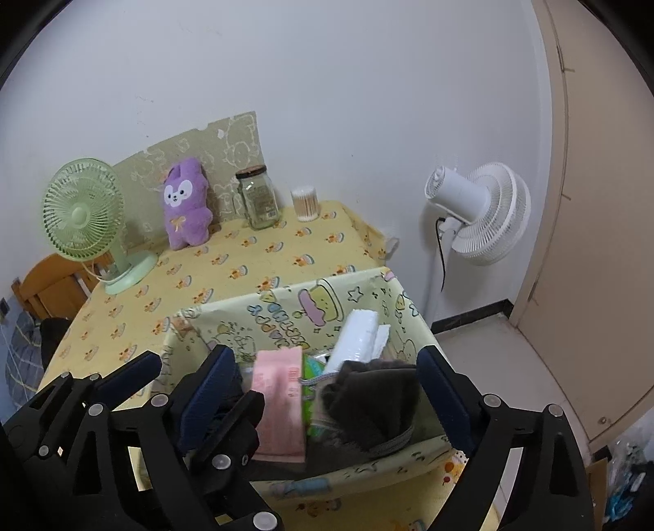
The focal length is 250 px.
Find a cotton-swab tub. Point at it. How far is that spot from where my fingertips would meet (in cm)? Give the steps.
Where the fingertips would meet: at (327, 349), depth ≈ 12.9 cm
Cotton-swab tub: at (305, 204), depth ≈ 54.5 cm
Ahead = object depth − fingertip depth = 54.5 − 12.9 = 41.6 cm
Right of the fingertips ≈ -4.4 cm
Down from the fingertips ≈ -20.6 cm
Straight-line distance = √(ahead² + right² + down²) = √(41.6² + (-4.4)² + (-20.6)²) = 46.6 cm
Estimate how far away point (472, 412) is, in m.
0.064
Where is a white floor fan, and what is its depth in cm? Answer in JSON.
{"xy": [482, 213], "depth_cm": 51.8}
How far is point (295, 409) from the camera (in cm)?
16.1
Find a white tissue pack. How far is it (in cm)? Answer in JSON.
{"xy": [355, 333], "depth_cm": 18.1}
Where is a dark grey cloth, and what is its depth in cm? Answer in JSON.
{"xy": [372, 404], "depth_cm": 10.6}
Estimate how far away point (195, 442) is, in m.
0.066
